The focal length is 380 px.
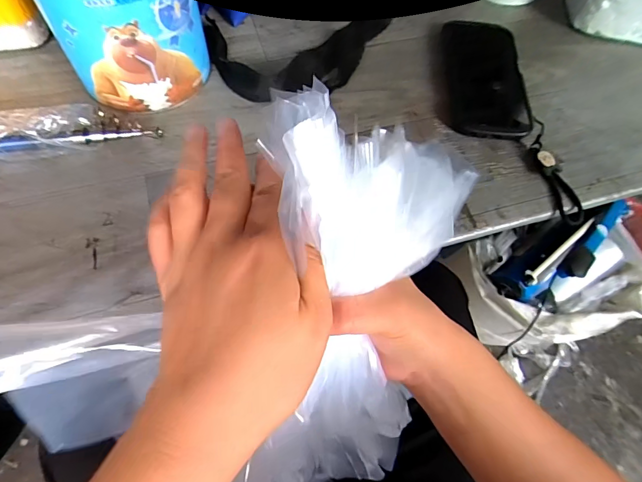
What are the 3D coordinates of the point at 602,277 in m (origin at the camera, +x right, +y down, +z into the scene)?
(0.529, 0.069, 0.722)

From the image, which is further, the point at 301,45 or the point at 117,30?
the point at 301,45

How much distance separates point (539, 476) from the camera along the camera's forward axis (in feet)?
0.792

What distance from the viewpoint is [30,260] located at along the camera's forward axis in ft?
0.978

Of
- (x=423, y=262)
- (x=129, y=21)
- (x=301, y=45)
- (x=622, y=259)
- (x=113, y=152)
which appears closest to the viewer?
(x=423, y=262)

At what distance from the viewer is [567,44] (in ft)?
1.516

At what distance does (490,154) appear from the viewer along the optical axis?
0.377 meters

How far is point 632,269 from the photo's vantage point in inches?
27.96

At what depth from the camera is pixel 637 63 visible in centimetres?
44.7

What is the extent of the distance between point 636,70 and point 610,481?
43.5 centimetres

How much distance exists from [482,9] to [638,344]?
95.0cm

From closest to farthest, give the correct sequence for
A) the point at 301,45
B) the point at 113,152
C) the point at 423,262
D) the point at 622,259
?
the point at 423,262, the point at 113,152, the point at 301,45, the point at 622,259

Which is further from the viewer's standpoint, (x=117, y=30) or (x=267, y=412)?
(x=117, y=30)

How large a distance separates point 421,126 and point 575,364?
3.080ft

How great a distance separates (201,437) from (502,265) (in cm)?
72.8

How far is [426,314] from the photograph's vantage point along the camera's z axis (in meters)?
0.225

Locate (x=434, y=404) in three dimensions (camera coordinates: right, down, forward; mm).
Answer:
(73, 104, 246)

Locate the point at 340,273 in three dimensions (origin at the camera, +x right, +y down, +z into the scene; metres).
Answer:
(0.009, 0.016, 0.187)

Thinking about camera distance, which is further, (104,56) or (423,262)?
(104,56)

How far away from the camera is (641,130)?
0.406 meters

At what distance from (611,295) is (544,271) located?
129mm

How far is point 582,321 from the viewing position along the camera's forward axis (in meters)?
0.693

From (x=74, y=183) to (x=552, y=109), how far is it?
47.5 centimetres
